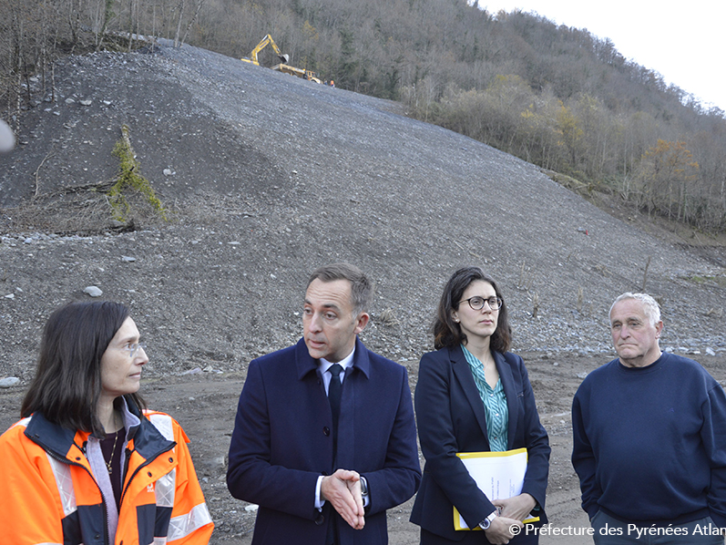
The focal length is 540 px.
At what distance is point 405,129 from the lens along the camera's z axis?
86.8 feet

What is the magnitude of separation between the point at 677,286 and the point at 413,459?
19632mm

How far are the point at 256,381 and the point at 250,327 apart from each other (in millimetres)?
7435

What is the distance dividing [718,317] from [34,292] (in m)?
18.1

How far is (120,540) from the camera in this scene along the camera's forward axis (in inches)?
79.3

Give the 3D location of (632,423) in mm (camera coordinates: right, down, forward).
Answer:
(1423, 795, 2825)

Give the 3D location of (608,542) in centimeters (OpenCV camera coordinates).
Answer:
(129, 141, 280)

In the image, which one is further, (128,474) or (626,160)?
(626,160)

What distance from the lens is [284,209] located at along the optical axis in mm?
14352

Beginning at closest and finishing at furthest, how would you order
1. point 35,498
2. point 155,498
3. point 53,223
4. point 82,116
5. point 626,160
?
point 35,498, point 155,498, point 53,223, point 82,116, point 626,160

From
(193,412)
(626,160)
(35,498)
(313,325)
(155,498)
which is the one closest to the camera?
(35,498)

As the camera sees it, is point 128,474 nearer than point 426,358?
Yes

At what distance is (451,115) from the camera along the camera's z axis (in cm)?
3373

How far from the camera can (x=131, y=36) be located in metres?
23.4

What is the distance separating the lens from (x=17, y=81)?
1650cm

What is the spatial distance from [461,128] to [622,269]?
17322mm

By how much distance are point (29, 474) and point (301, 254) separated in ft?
34.8

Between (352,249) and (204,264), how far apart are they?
382 centimetres

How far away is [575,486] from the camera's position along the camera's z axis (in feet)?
17.0

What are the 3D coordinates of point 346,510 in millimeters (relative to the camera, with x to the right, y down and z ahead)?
(-68, 994, 2266)

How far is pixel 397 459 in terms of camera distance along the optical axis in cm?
259

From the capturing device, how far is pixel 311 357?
2558mm
